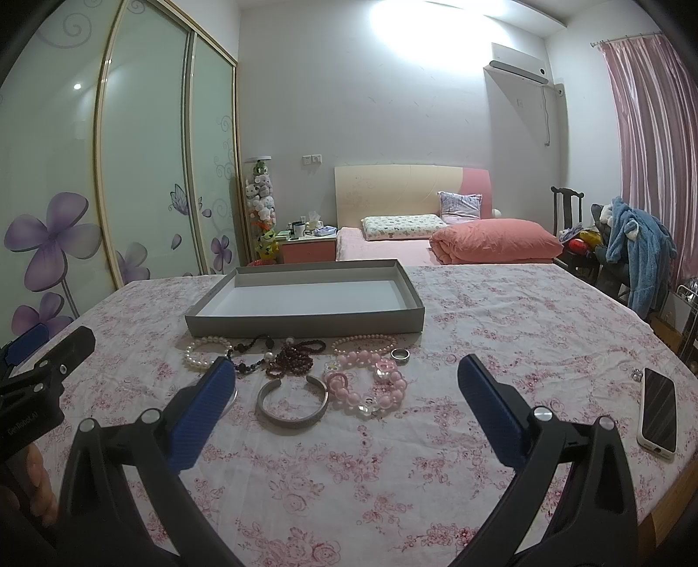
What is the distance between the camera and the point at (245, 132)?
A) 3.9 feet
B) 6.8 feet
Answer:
B) 6.8 feet
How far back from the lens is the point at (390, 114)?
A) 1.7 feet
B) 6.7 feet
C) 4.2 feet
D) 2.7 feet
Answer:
B) 6.7 feet
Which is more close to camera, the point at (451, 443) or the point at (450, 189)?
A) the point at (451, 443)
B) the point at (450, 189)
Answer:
A) the point at (451, 443)
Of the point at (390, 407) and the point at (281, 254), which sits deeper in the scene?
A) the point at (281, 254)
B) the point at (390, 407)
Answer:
A) the point at (281, 254)
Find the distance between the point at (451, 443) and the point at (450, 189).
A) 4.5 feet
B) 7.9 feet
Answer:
B) 7.9 feet
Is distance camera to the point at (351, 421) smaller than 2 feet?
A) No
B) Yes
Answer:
B) Yes
